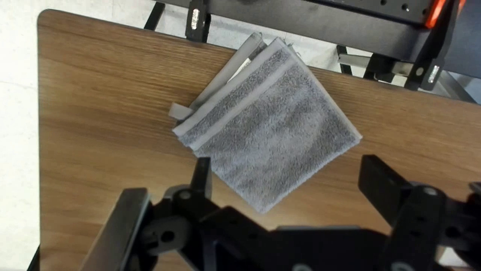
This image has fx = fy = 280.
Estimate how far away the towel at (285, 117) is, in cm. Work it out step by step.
True size: about 16.9 cm
Endpoints: (218, 176), (322, 86)
Size in pixels = sqrt((322 - 218)^2 + (176 - 86)^2) = 138 px
Depth = focal length * true size / size in pixels = 280 * 16.9 / 138 = 34.3 cm
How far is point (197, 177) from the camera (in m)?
0.130
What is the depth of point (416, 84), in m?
0.276
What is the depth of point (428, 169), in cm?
37.7
